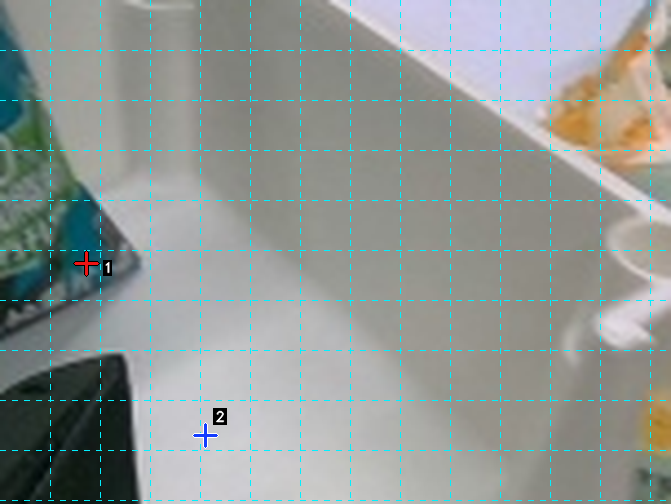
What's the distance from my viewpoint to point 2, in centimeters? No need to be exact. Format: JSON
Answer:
{"estimate_cm": 22}
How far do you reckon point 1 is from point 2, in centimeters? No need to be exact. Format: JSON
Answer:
{"estimate_cm": 5}
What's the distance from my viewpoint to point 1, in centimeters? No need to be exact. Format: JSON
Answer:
{"estimate_cm": 24}
